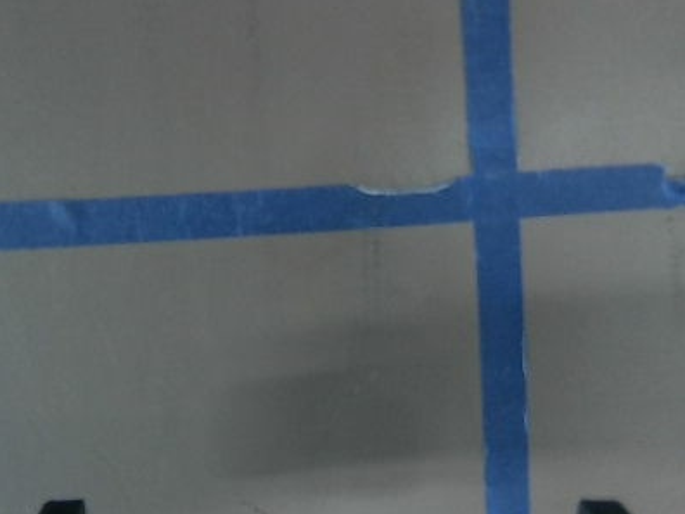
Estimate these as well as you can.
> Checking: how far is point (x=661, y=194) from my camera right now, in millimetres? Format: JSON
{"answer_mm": 183}
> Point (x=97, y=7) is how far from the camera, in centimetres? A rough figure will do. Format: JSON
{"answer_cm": 16}
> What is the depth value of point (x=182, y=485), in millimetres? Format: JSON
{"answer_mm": 178}
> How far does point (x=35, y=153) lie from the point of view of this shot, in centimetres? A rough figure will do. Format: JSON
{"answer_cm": 16}
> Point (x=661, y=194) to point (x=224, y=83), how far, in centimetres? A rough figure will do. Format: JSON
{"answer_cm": 10}
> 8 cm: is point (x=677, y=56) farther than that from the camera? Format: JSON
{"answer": true}
